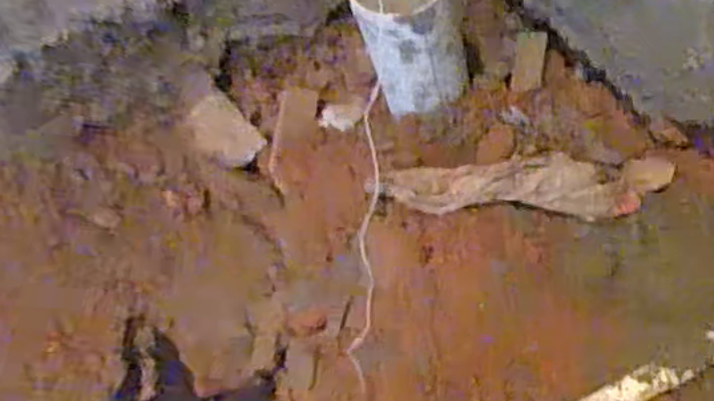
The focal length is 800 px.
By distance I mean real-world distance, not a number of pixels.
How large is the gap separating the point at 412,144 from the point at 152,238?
279 mm

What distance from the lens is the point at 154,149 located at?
0.898 m

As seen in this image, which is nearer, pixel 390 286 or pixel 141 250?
pixel 390 286

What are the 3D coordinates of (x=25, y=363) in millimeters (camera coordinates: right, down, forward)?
(-272, 136, 797)

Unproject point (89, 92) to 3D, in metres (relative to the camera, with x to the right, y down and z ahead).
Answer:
(-0.247, -0.108, 0.849)

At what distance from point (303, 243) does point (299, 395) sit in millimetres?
149

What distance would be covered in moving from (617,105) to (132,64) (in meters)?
0.479

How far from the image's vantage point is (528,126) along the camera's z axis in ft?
2.591

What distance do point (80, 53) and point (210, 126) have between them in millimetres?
155

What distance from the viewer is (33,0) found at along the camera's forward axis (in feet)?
2.433

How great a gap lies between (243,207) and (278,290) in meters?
0.111

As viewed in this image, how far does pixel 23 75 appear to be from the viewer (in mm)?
806

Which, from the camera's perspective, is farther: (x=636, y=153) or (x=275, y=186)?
(x=275, y=186)

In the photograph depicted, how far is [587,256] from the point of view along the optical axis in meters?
0.732

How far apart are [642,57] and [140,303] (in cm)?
53.0

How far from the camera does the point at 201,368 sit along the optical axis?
0.792m

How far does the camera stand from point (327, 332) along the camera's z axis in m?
0.774

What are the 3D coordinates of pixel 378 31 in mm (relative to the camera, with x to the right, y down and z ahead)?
(20, -148, 702)

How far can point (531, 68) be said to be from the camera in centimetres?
83.9

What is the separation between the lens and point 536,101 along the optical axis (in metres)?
0.811

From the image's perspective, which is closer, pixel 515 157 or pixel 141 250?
pixel 515 157
